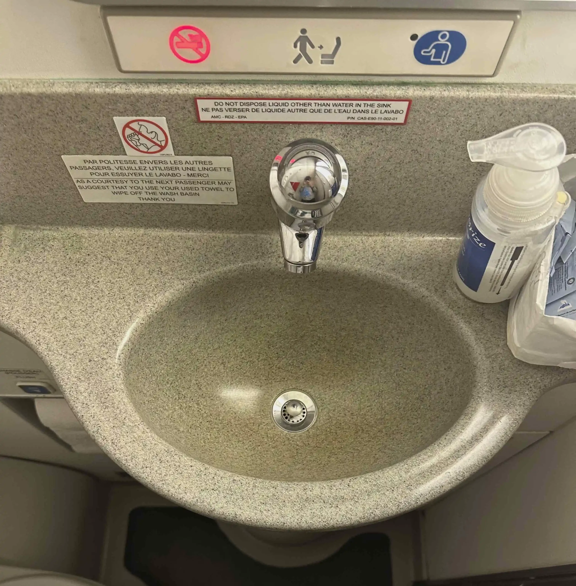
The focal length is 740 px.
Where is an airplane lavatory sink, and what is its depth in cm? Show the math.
Location: (307, 351)
Opposite edges: (124, 370), (473, 375)
Span in the image = √((473 - 124)² + (375 - 370)²) = 349 px
Actual span ≈ 29.7 cm
Distance = focal length × actual span / span in the image = 740 × 29.7 / 349 = 63.0 cm
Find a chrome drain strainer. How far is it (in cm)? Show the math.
Location: (294, 411)
Opposite edges: (272, 409), (315, 413)
Span in the image = √((315 - 272)² + (413 - 409)²) = 43 px
Actual span ≈ 3.9 cm
Distance = focal length × actual span / span in the image = 740 × 3.9 / 43 = 67.1 cm
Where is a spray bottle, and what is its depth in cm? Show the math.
Location: (511, 211)
Opposite edges: (483, 302), (537, 123)
Span in the image = √((537 - 483)² + (302 - 123)²) = 187 px
Actual span ≈ 12.7 cm
Distance = focal length × actual span / span in the image = 740 × 12.7 / 187 = 50.3 cm
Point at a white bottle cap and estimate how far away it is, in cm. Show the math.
Location: (521, 170)
Opposite edges: (513, 220), (528, 124)
Span in the image = √((528 - 513)² + (220 - 124)²) = 97 px
Actual span ≈ 6.4 cm
Distance = focal length × actual span / span in the image = 740 × 6.4 / 97 = 48.8 cm
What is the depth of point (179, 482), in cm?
52.4
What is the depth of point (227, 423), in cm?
64.3
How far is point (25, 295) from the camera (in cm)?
59.1
